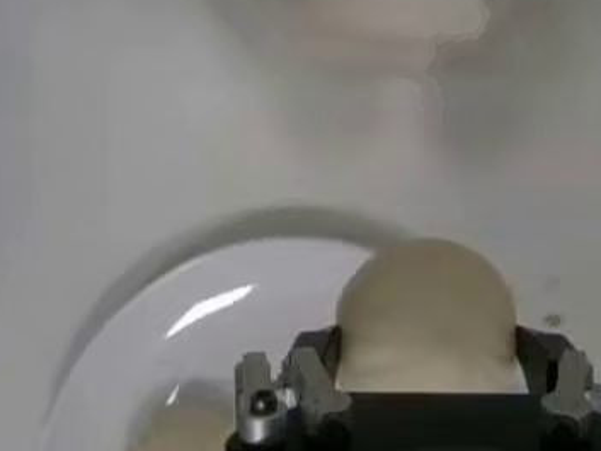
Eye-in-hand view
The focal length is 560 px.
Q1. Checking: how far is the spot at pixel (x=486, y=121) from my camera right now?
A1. 473 millimeters

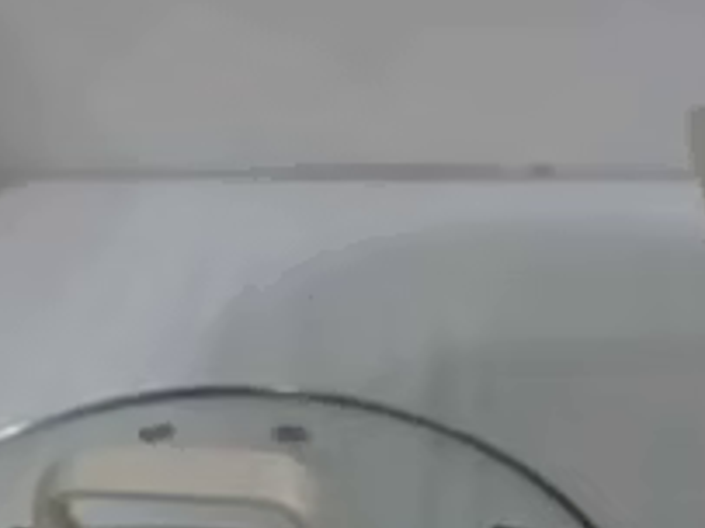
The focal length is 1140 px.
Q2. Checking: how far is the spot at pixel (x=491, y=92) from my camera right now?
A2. 674 millimeters

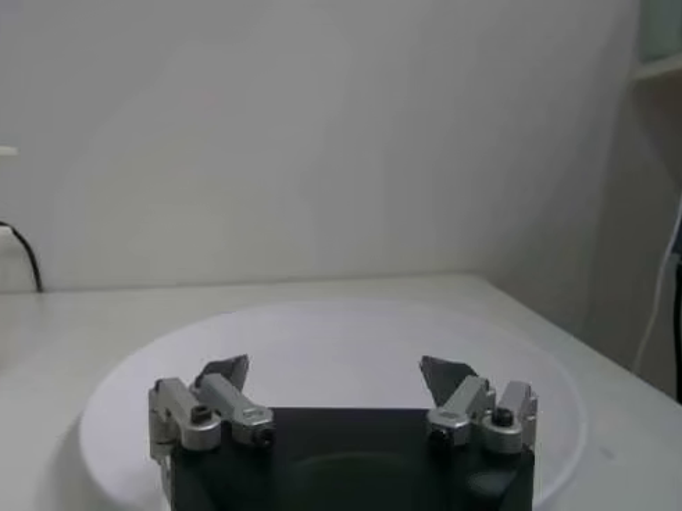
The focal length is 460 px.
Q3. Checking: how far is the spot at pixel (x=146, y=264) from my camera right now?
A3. 633 millimeters

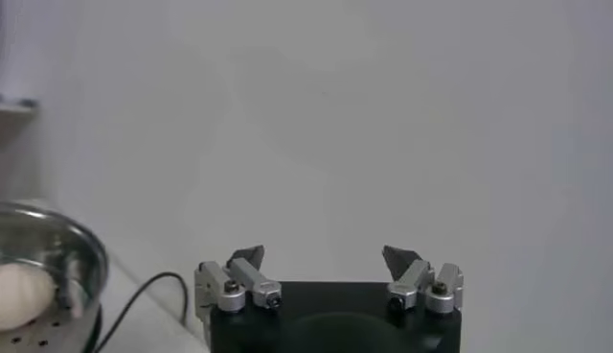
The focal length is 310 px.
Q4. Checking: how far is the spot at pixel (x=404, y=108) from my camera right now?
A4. 343 millimeters

